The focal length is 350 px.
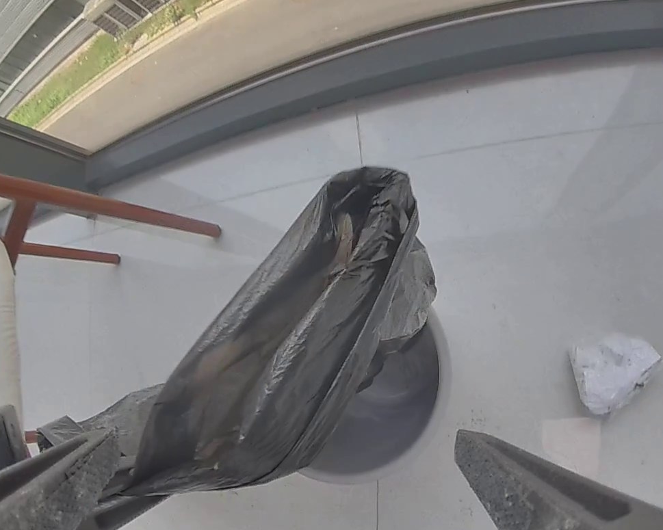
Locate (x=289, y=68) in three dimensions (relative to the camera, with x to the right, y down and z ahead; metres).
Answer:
(-0.074, -0.374, 0.622)

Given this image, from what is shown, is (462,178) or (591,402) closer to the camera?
(591,402)

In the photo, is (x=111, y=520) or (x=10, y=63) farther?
(x=10, y=63)

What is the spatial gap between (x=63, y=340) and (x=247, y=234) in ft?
2.450

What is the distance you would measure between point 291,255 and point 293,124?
1.971ft

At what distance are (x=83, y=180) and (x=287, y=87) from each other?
658 millimetres

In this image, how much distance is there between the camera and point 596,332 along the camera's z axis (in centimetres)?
44.3

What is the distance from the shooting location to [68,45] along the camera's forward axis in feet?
1.596

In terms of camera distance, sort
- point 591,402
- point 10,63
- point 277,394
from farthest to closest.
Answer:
point 10,63 → point 591,402 → point 277,394

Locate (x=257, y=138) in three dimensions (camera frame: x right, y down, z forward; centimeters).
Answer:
(-14.8, -25.9, 69.4)

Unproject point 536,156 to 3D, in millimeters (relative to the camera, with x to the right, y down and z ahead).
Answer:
(315, -163, 499)

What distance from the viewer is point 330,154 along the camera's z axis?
24.72 inches

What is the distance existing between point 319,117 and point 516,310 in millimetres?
474

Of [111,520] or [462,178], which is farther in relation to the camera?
[462,178]

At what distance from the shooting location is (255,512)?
59.9 centimetres

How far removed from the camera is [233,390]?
0.389 feet

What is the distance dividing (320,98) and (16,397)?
639 mm

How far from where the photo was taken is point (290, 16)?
513 mm

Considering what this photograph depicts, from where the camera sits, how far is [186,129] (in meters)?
0.706

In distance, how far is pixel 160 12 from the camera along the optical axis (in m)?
0.465

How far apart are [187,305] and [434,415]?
0.577m

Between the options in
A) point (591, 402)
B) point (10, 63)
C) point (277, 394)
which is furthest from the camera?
point (10, 63)

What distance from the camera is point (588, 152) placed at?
1.536 ft
